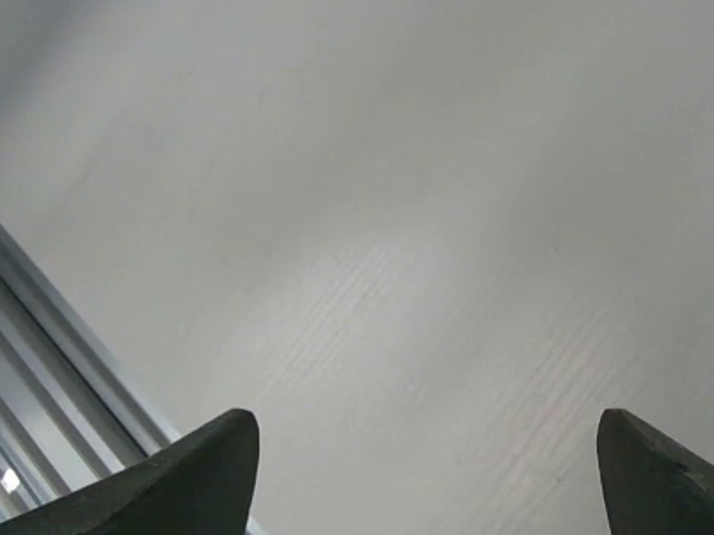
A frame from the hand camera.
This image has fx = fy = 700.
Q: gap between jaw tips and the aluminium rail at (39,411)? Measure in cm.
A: 38.8 cm
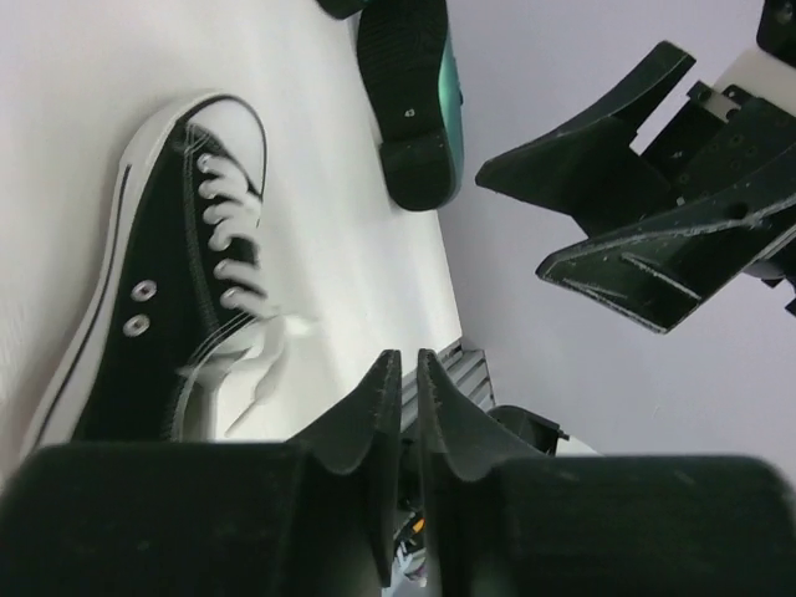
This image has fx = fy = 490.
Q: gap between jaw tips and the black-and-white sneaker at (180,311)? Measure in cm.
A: 13.1 cm
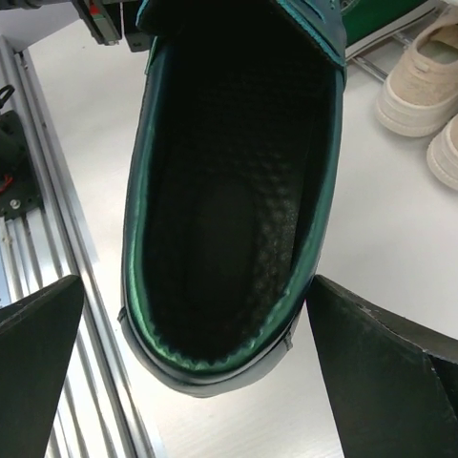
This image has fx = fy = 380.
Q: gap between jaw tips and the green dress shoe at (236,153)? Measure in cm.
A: 6.7 cm
